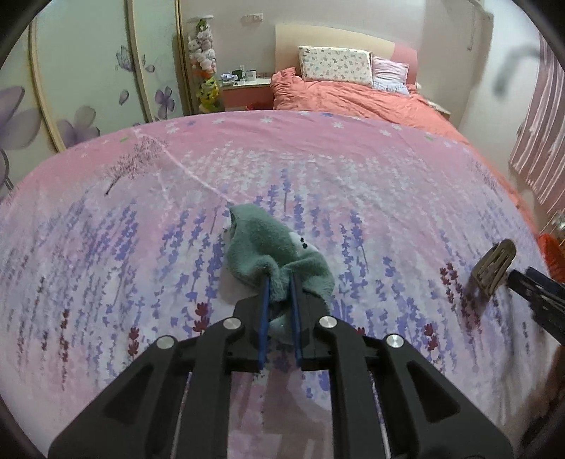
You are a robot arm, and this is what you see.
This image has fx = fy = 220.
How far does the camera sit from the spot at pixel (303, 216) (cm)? 17.4 cm.
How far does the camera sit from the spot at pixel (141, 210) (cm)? 17.8 cm.
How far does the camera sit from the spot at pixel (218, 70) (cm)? 161.2 cm.
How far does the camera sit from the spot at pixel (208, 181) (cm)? 20.2 cm.
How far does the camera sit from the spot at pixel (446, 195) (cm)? 20.3 cm.
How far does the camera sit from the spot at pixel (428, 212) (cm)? 18.2 cm.
